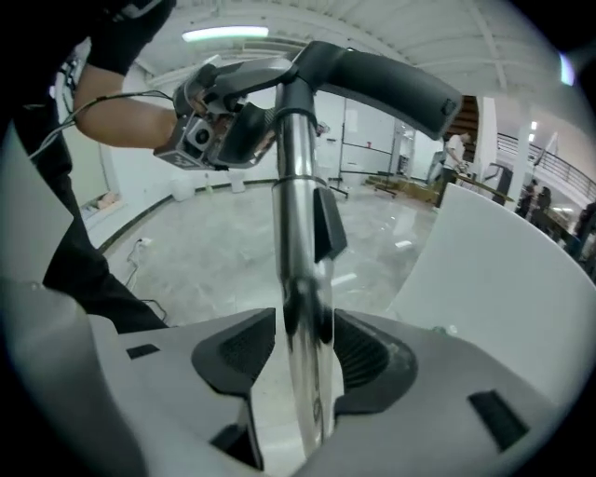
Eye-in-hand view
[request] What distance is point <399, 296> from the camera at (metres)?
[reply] about 0.591 metres
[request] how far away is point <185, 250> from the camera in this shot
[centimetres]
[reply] about 94.7 centimetres
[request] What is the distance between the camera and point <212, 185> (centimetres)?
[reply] about 277.3 centimetres
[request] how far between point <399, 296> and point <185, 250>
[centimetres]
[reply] about 147.1 centimetres
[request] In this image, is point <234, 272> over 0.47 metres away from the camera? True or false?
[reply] true
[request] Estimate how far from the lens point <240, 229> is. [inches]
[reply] about 48.5 inches
